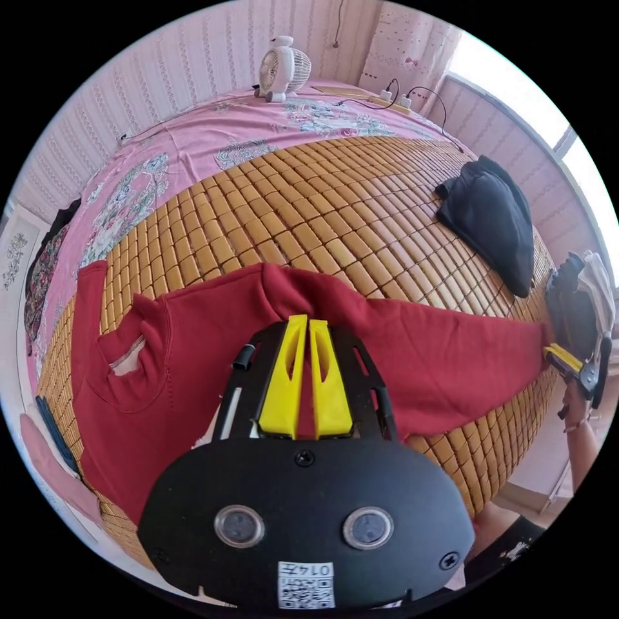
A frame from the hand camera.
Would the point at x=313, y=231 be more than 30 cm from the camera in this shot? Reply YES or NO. NO.
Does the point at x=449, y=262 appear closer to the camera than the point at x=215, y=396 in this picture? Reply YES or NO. NO.
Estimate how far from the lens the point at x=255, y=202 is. Approximately 22.4 cm.
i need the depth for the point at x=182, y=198 Approximately 22.4 cm.
